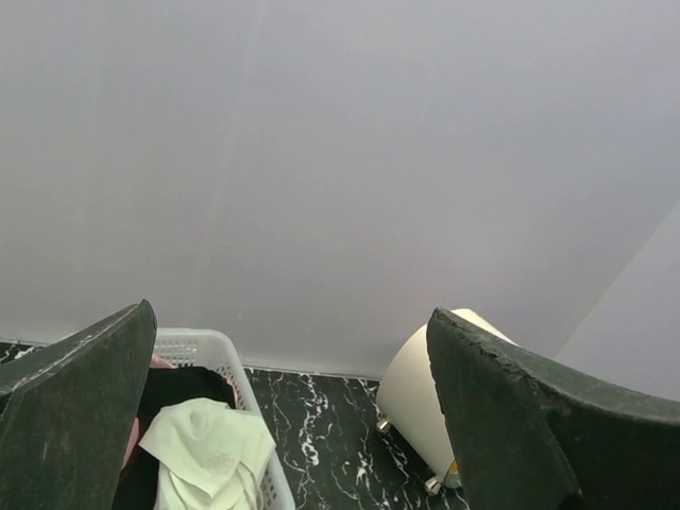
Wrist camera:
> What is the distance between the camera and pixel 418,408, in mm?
718 mm.
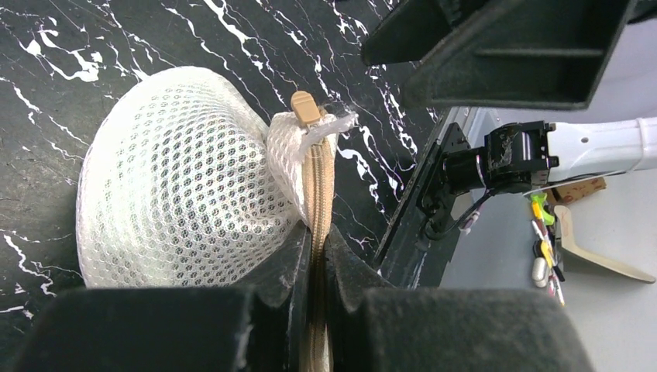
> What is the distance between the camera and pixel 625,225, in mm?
1757 mm.
